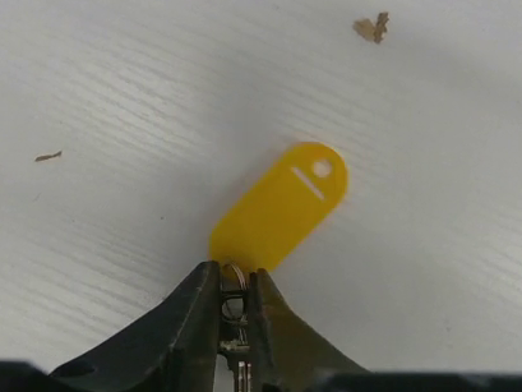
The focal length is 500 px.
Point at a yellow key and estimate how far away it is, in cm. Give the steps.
Pixel: (301, 188)
Opposite edges: (229, 261), (336, 154)
Size in pixels = sqrt((336 - 229)^2 + (261 - 154)^2) = 151 px
Physical size: about 4.5 cm
Depth = focal length * physical size / size in pixels = 500 * 4.5 / 151 = 14.9 cm
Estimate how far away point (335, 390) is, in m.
0.032
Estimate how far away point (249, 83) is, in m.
0.144
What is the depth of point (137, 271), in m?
0.154
